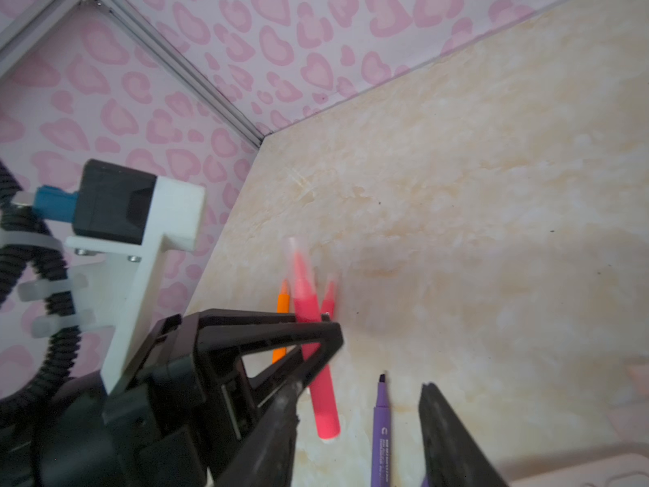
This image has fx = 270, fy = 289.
In this shot, the vertical image direction of the orange pen @ (282, 300) with respect to the purple pen @ (382, 414) is up.
direction to move the orange pen @ (282, 300) to reach the purple pen @ (382, 414), left or right: right
the orange pen @ (282, 300) is the destination; in depth from the camera, the purple pen @ (382, 414) goes farther
